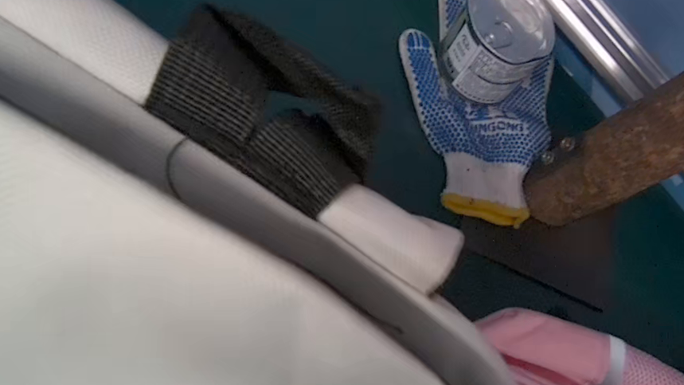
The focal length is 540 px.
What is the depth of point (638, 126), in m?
0.349
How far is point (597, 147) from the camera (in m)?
0.382
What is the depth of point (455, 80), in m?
0.449
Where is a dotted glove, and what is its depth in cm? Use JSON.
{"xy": [489, 127], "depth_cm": 45.6}
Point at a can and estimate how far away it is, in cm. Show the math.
Location: (497, 37)
Edges: (463, 9), (528, 75)
Apparent size = sqrt((528 - 463)^2 + (75 - 9)^2) = 93 px
Physical size: about 7.2 cm
Depth = focal length * physical size / apparent size = 540 * 7.2 / 93 = 41.8 cm
